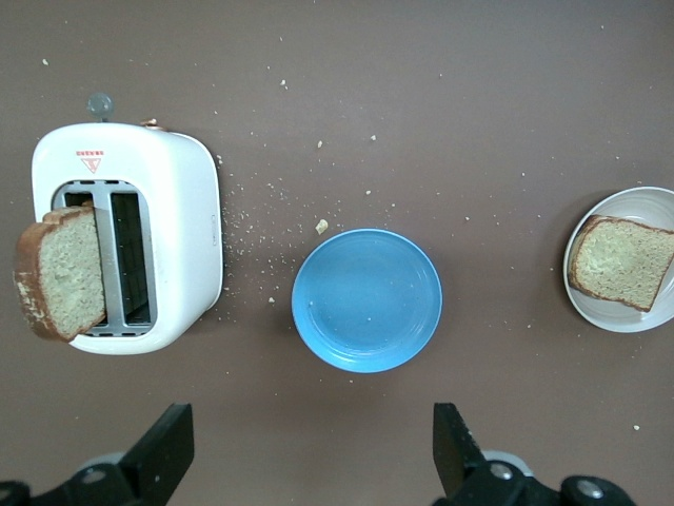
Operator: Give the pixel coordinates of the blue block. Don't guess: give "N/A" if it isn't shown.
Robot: N/A
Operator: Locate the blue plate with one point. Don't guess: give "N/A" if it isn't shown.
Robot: [367, 300]
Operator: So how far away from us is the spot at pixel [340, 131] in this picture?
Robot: 51.5 cm
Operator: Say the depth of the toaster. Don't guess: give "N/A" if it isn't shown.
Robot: 37.7 cm
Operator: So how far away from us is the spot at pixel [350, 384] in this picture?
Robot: 58.6 cm
